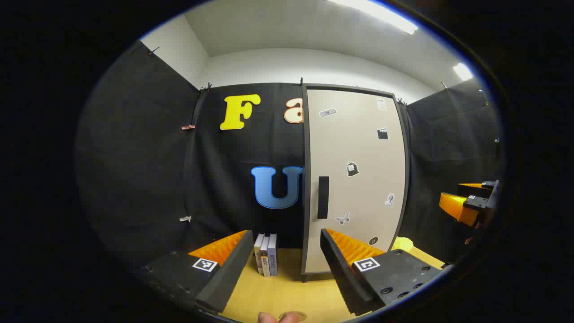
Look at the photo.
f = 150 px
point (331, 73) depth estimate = 99cm.
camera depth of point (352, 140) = 42cm.
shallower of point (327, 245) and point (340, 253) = Point (340, 253).
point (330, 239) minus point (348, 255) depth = 3cm.
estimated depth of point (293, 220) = 84cm.
